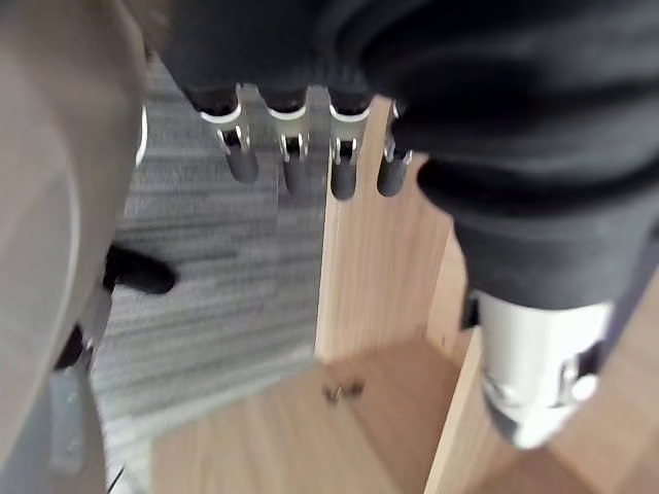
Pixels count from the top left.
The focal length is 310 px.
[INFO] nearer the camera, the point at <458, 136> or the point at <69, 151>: The point at <458, 136>
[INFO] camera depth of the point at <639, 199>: 37 millimeters
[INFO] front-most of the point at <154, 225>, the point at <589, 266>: The point at <589, 266>
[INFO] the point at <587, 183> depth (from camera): 39 millimeters
